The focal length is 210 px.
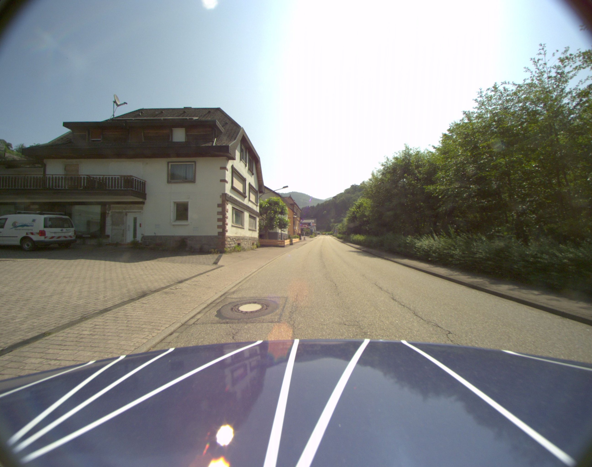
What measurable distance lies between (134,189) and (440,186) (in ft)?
66.4

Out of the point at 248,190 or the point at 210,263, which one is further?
the point at 248,190

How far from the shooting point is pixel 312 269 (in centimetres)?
1050

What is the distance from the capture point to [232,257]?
521 inches

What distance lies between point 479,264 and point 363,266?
5.01 metres

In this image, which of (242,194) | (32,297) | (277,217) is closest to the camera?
(32,297)

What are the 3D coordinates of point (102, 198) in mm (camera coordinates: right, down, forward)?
(-11795, -2289, 12600)

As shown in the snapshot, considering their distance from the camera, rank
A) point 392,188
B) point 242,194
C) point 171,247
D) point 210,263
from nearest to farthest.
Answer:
1. point 210,263
2. point 171,247
3. point 242,194
4. point 392,188

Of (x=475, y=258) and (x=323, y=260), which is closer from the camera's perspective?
(x=475, y=258)

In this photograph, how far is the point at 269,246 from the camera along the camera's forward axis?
25.3 meters

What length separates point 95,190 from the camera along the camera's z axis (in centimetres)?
1261

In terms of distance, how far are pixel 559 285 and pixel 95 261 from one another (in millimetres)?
15892

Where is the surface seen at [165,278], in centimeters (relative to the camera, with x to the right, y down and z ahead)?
(-454, 149, 717)

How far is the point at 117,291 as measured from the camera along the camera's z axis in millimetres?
5617

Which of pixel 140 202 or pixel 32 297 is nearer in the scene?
pixel 32 297

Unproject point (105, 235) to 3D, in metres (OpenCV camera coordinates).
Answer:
(-12.75, 0.01, 13.85)

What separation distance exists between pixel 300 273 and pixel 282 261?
408cm

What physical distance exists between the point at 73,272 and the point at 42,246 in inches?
240

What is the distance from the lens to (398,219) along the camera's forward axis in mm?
20685

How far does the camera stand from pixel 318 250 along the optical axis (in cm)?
2308

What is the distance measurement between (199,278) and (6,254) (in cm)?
1101

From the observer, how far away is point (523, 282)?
6154 mm

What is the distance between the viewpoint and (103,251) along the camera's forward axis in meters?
12.1
